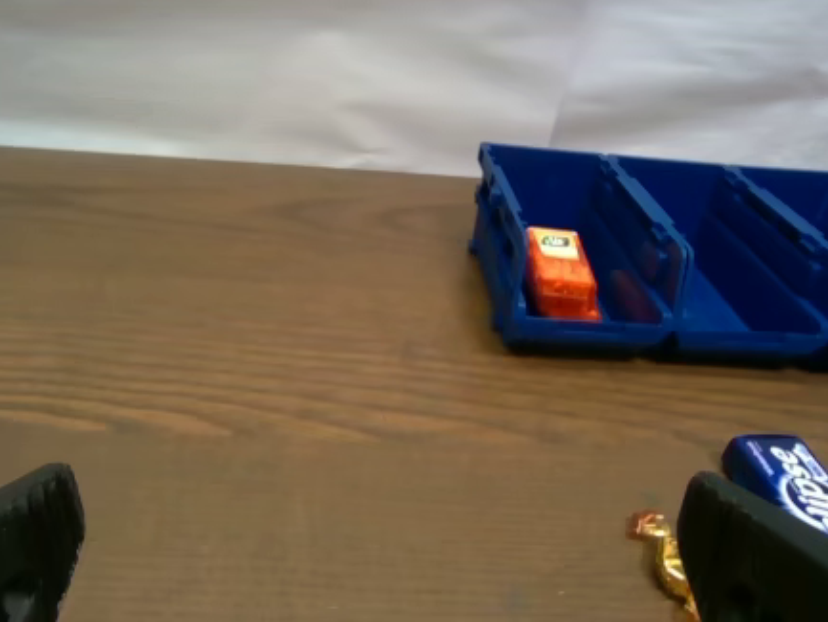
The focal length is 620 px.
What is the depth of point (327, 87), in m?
0.581
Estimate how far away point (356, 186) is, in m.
0.593
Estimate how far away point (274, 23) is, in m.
0.551
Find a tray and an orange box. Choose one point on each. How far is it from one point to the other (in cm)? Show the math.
Tray: at (744, 339), depth ≈ 38.0 cm
Orange box: at (561, 272), depth ≈ 39.5 cm
Gap across the image ≈ 11.7 cm
Depth gap = 39.5 − 38.0 = 1.5 cm
Distance = √(gap across the image² + depth gap²) = √(11.7² + 1.5²) = 11.8 cm
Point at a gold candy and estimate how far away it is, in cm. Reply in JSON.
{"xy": [662, 550], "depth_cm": 27.6}
